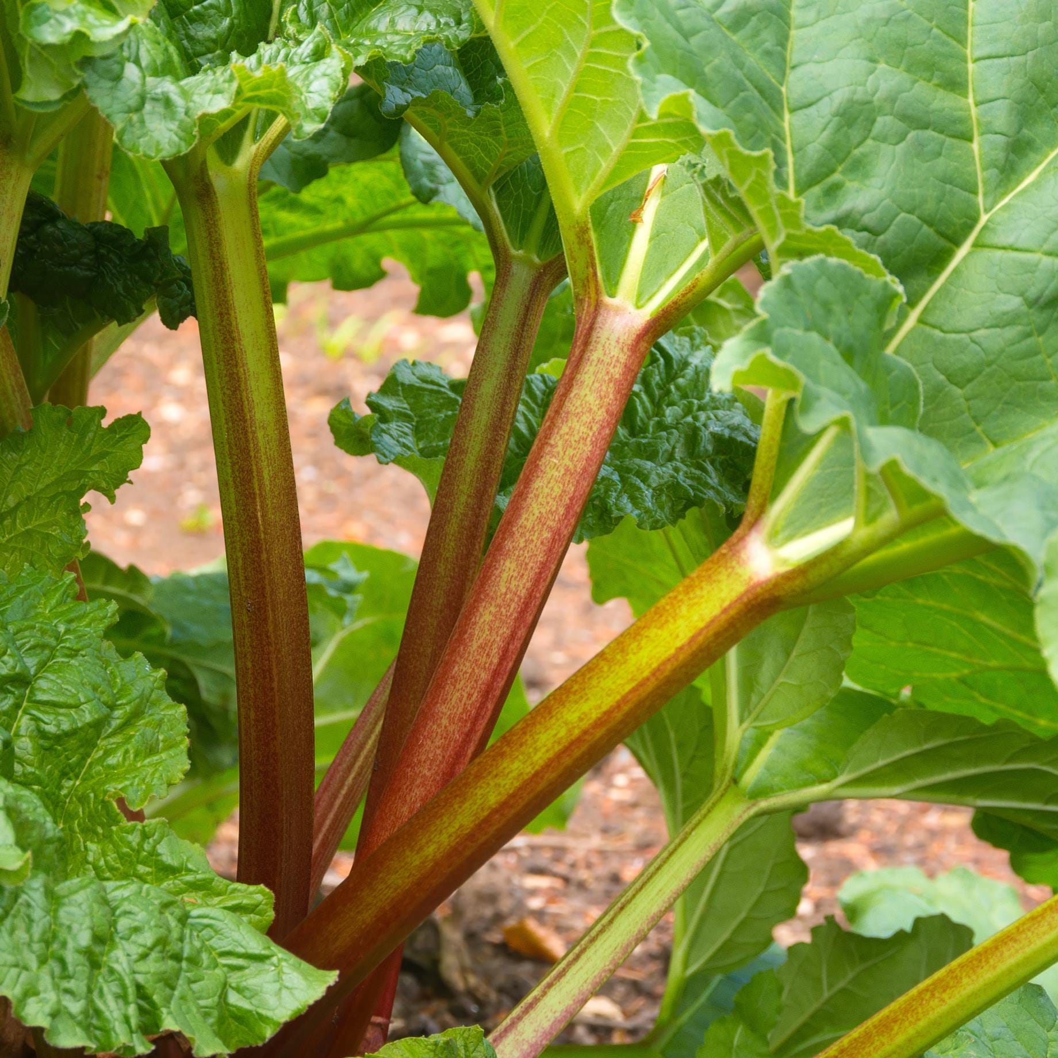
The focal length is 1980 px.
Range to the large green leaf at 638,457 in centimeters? 87.4
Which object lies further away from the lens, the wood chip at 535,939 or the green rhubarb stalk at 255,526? wood chip
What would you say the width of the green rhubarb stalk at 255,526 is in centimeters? 2.9
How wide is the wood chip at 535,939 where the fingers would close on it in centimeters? 2.4
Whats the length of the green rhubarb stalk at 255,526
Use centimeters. 32.4
